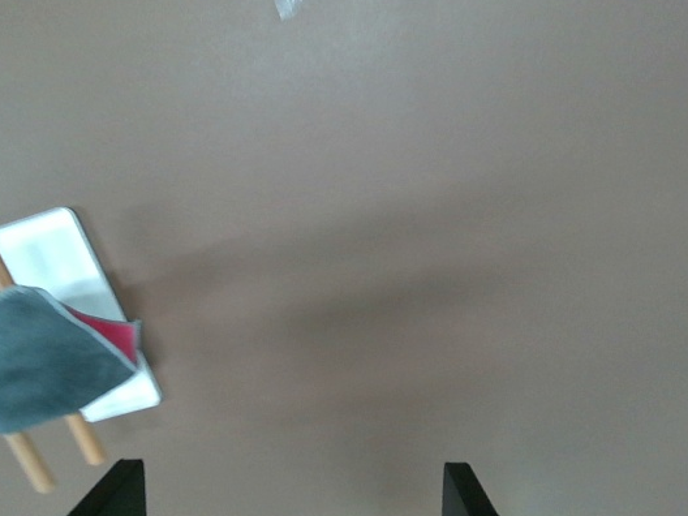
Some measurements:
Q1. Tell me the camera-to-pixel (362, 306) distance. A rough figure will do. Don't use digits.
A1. Fifty-four centimetres

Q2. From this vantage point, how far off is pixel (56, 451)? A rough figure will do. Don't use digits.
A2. Sixty centimetres

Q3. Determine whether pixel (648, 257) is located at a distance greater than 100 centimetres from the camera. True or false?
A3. False

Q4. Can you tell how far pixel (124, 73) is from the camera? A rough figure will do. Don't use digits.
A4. Forty-eight centimetres

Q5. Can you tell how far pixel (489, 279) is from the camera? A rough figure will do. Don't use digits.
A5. Fifty-three centimetres

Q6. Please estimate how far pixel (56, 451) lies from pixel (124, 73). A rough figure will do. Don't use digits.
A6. Forty-six centimetres

